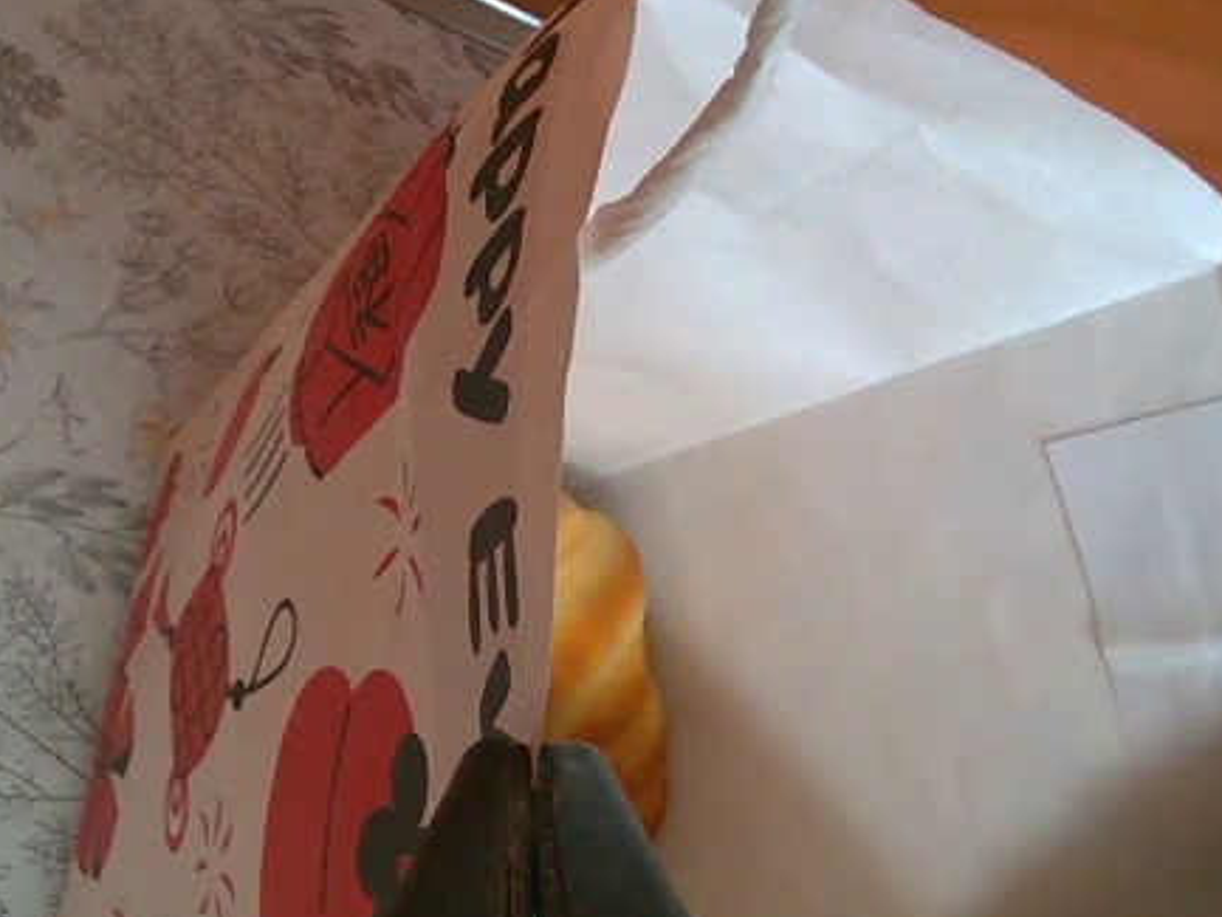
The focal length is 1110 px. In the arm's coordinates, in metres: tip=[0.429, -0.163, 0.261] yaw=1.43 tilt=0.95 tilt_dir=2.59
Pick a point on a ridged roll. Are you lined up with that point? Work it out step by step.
Ridged roll: pixel (596, 647)
Where the gripper would land if it went straight down: (261, 818)
Gap right in the picture: about 0.088 m
Gap up in the picture: about 0.041 m
Picture right, in the arm's axes = (cos(yaw), sin(yaw)) = (cos(1.43), sin(1.43)) = (0.140, 0.990)
Picture up, in the arm's axes = (-sin(yaw), cos(yaw)) = (-0.990, 0.140)
Move = gap right * picture right + gap up * picture up = 0.088 * (0.140, 0.990) + 0.041 * (-0.990, 0.140) = (-0.028, 0.093) m
New position = tip + move = (0.429, -0.163) + (-0.028, 0.093) = (0.401, -0.070) m
Length of the move = sqrt((-0.028)^2 + 0.093^2) = 0.097 m
Lined up (within 0.02 m)? 0.097 >= 0.02, so no
